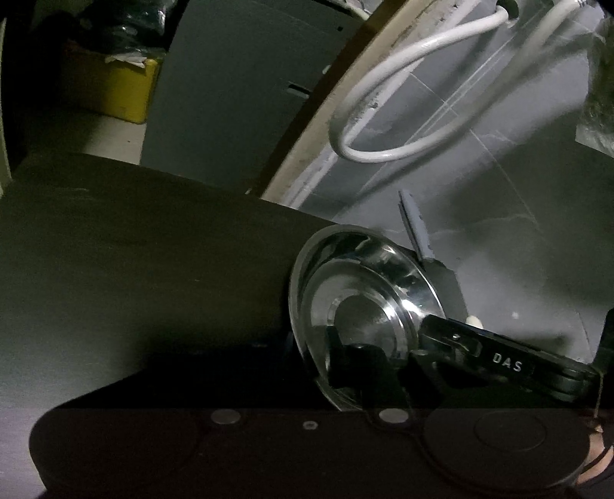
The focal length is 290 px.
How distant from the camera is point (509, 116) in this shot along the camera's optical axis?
11.51 inches

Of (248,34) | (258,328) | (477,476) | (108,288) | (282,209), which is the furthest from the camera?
(248,34)

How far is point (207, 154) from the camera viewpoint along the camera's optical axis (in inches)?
35.24

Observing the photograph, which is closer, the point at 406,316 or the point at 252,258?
the point at 252,258

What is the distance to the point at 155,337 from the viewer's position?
0.462 ft

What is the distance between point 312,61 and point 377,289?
721 millimetres

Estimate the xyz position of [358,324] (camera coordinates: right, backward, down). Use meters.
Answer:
(0.041, -0.224, 0.049)

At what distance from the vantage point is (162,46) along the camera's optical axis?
860mm

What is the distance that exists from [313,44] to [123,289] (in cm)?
78.1

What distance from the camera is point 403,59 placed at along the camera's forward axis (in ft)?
0.777

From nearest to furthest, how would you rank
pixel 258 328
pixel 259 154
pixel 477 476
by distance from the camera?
1. pixel 477 476
2. pixel 258 328
3. pixel 259 154

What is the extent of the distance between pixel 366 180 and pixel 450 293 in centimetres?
31.7

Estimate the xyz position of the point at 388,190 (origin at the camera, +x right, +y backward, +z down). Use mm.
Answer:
(150, -506, -137)

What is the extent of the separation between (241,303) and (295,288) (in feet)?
0.123

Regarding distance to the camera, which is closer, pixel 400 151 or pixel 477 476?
pixel 477 476

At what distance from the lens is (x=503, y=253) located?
0.981ft

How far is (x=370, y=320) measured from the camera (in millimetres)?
233

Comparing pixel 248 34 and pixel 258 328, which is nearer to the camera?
pixel 258 328

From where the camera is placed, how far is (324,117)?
471mm

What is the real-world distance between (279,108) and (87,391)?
86.7cm

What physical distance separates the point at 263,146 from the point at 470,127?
69.7 cm

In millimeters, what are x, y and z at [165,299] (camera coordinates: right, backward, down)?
(-85, -155, 21)

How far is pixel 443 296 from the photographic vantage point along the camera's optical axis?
309 mm
